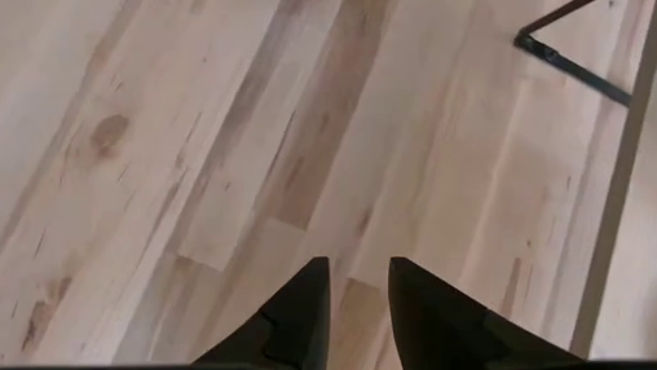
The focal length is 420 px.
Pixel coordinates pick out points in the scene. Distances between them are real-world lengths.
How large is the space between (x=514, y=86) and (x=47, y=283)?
400 millimetres

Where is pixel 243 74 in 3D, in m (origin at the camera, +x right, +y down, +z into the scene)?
(-0.064, -0.083, 0.318)

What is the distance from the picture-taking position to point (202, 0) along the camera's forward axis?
1.043 ft

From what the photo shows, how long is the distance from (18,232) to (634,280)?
35.4cm

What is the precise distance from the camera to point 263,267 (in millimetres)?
299

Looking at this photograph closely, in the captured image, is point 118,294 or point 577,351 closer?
point 577,351

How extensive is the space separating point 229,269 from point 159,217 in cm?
6.0

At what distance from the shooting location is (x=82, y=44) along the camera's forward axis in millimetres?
290

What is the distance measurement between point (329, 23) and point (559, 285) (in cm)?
29.9

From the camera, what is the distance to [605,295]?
19.8 centimetres

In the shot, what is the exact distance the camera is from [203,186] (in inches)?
11.69

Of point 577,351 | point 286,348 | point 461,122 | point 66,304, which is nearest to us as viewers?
point 286,348

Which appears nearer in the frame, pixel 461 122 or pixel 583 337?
pixel 583 337

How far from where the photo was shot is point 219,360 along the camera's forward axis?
5.7 centimetres

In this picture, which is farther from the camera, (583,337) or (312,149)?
(312,149)

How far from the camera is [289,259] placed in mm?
305

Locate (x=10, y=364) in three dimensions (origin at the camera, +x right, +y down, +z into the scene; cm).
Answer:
(-19.6, 11.1, 24.9)

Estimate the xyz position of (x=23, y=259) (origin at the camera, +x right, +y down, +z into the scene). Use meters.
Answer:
(-0.194, 0.047, 0.260)

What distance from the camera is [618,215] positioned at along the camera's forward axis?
209 millimetres

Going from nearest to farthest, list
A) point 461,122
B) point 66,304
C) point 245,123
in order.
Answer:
point 66,304 < point 245,123 < point 461,122

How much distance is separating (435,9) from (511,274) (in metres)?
0.240

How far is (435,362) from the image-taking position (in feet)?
0.236

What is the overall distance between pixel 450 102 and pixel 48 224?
0.318 metres
